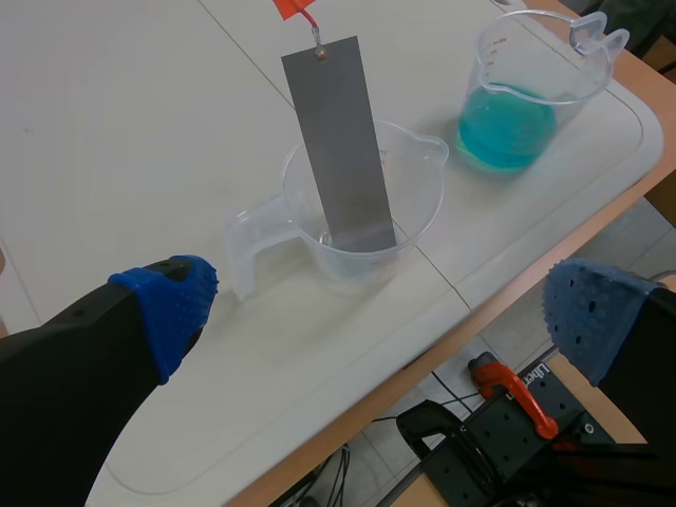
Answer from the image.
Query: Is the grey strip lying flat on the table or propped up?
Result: Propped up in a clear jug
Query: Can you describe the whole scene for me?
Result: Two clear plastic jugs sit on a white tabletop with a wooden edge, one holding blue-green liquid and the other with a flat grey strip standing in it. A clip with a red lead is attached to the top of the strip. Two black gripper fingers with blue tips reach in from the sides, and a black device with an orange handle is below the table edge.
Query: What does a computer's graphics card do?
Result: It processes and produces the images shown on the screen.
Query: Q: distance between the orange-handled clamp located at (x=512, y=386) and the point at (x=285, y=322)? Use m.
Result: 0.302 metres
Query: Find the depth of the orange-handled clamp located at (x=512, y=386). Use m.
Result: 0.461 metres
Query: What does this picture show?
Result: It shows a gripper with blue fingertips over a white table holding two clear plastic jugs, one with blue-green liquid and one with a grey strip in it.
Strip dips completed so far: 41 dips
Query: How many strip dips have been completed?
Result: 41 dips
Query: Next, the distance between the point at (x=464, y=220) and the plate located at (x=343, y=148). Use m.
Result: 0.124 metres
